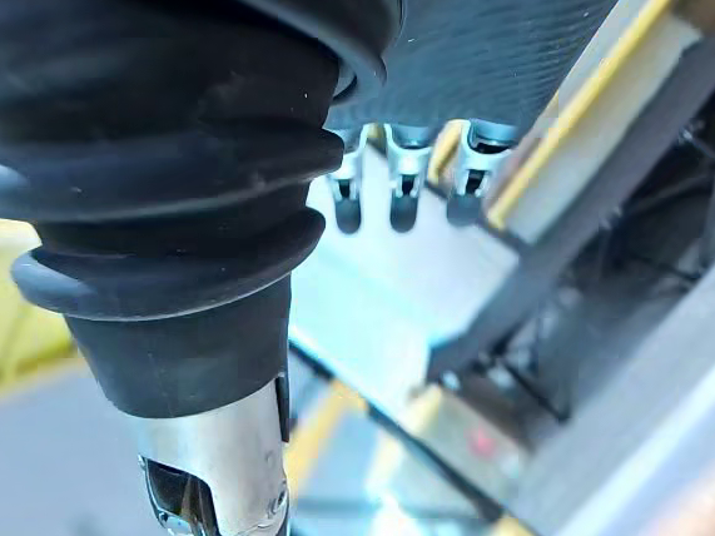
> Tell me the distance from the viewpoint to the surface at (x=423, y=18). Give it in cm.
~6.3 cm
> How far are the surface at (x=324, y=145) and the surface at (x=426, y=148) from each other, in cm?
~9.5 cm
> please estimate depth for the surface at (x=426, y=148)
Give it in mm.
~149 mm
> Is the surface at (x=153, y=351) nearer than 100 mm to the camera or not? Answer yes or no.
Yes
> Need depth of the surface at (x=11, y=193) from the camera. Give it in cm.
~4.7 cm
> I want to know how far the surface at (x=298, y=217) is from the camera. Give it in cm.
~6.8 cm
